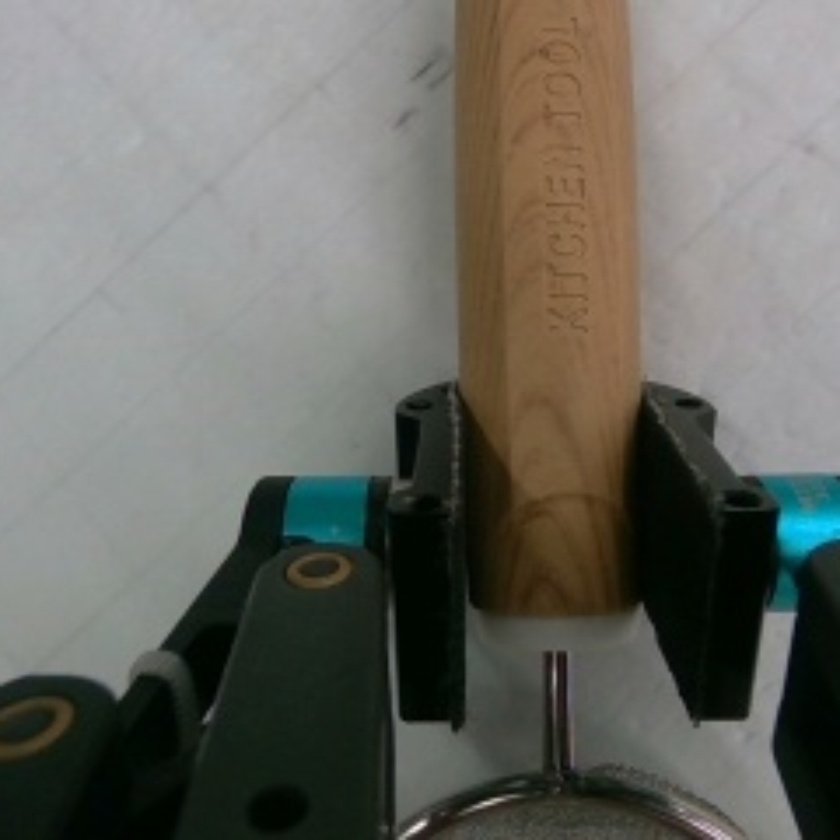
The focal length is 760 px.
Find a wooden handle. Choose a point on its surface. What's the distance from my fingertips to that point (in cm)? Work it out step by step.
Where the fingertips would meet: pixel (528, 463), depth ≈ 11.2 cm
Wooden handle: pixel (547, 232), depth ≈ 8.4 cm
Forward = object depth - fingertip depth = 8.4 - 11.2 = -2.8 cm
Right of the fingertips ≈ 0.0 cm
Down from the fingertips ≈ -2.7 cm
Straight-line distance = √(forward² + right² + down²) = √((-2.8)² + 0.0² + (-2.7)²) = 3.9 cm
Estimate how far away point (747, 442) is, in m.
0.110
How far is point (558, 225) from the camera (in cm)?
8.4
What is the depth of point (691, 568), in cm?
7.2
